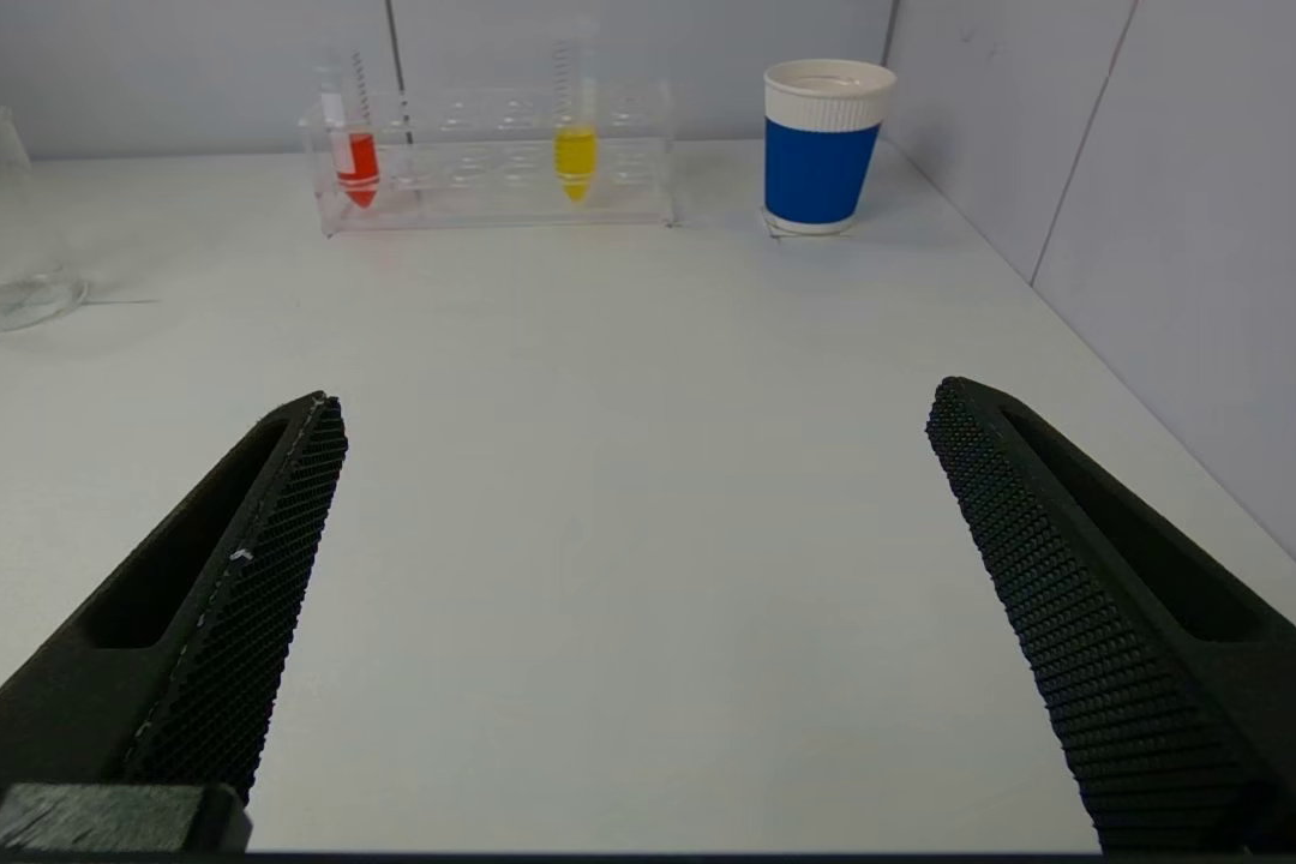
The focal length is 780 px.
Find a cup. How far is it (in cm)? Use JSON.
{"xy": [825, 94], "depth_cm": 44.0}
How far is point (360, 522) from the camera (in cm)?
30.9
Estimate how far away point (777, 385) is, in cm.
37.4
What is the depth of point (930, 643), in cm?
25.4
